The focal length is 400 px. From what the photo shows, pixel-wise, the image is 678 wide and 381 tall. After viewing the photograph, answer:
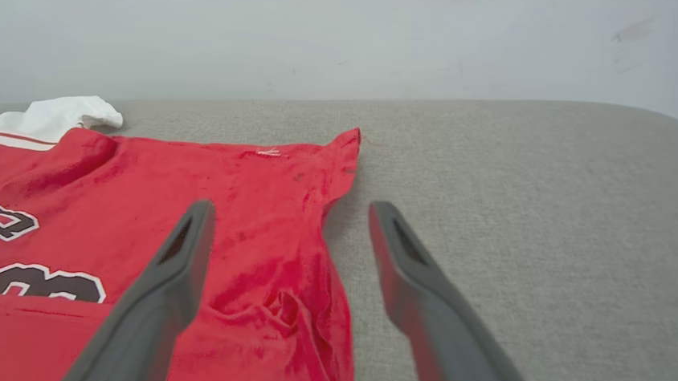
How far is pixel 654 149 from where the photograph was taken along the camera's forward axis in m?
0.36

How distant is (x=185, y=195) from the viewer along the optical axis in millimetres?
274

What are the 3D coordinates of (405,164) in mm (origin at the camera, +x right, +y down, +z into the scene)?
(51, -21, 316)

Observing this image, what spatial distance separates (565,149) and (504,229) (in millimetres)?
129

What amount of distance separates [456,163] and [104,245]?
0.26 meters

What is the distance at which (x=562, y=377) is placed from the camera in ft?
0.63

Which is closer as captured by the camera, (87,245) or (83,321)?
(83,321)

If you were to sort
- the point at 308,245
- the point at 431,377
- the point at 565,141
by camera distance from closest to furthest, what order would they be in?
the point at 431,377, the point at 308,245, the point at 565,141

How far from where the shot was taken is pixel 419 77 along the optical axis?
574 mm

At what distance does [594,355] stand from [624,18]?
49.1cm

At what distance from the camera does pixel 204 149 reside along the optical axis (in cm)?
31.4

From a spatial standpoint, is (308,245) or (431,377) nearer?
(431,377)

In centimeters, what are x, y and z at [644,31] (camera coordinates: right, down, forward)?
(38.3, -20.1, 52.9)

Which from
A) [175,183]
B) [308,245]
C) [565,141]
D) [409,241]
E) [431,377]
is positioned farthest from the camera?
[565,141]

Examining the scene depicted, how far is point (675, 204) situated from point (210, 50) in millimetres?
536

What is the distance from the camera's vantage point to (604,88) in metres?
0.58

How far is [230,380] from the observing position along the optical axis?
0.17 meters

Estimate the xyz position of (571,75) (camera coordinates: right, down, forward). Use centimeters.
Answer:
(31.2, -15.6, 56.7)

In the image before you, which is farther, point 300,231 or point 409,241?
point 300,231

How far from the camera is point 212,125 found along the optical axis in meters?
0.37

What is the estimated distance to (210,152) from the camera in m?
0.31

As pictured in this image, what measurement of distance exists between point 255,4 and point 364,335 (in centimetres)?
46.7

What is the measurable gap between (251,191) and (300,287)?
4.04 inches
